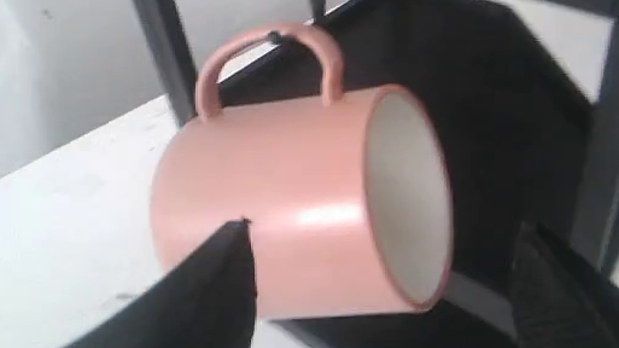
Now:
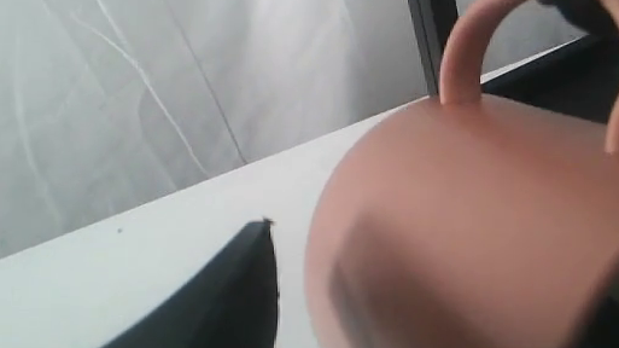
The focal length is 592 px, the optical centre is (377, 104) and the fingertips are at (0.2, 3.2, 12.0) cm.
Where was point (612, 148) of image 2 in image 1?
[327, 103]
